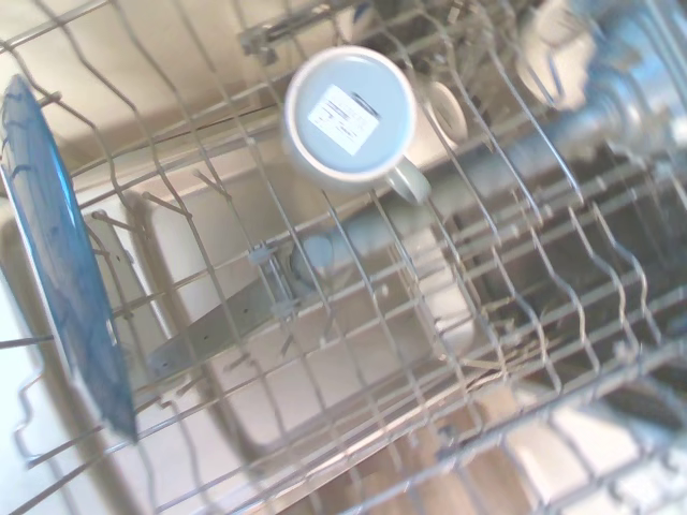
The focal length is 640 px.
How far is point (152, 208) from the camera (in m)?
0.738
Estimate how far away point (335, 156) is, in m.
0.374
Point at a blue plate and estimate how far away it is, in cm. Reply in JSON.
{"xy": [66, 279], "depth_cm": 28.8}
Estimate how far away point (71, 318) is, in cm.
29.0
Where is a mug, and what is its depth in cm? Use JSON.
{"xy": [350, 118], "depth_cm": 37.4}
